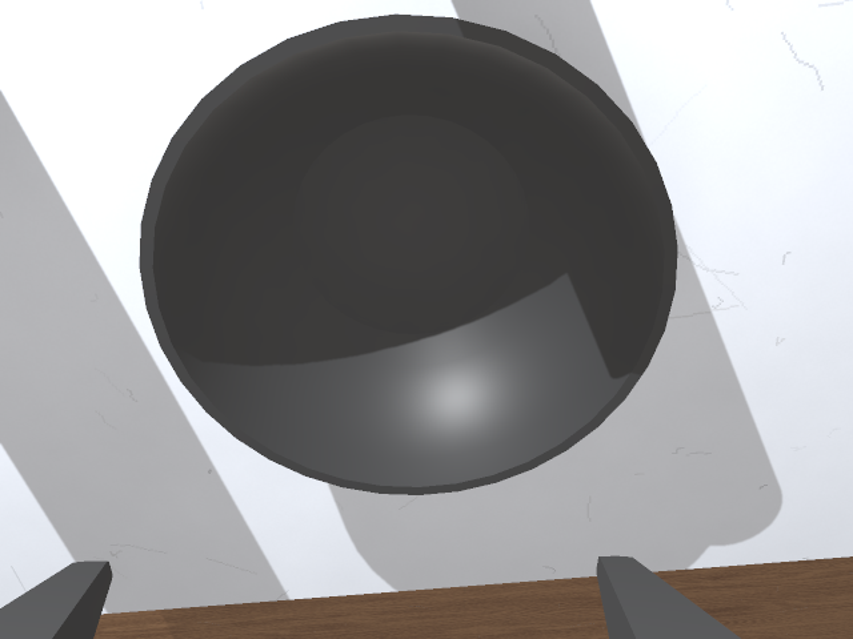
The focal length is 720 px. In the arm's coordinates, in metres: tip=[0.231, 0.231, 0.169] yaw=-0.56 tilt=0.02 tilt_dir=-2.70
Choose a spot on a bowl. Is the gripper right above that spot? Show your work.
Bowl: pixel (408, 254)
Going straight down, the gripper lands at: (381, 298)
Gap right in the image ≈ 0.008 m
Gap up in the image ≈ 0.014 m
Image right, in the arm's axes = (cos(yaw), sin(yaw)) = (cos(-0.56), sin(-0.56)) = (0.847, -0.531)
Image up, in the arm's axes = (-sin(yaw), cos(yaw)) = (0.531, 0.847)
Move = gap right × image right + gap up × image up = 0.008 × (0.847, -0.531) + 0.014 × (0.531, 0.847) = (0.014, 0.008) m
Goal = tip + move = (0.231, 0.231) + (0.014, 0.008) = (0.245, 0.239) m
Length of the move = √(0.014² + 0.008²) = 0.016 m
Lined up (within 0.02 m)? 0.016 < 0.02, so yes
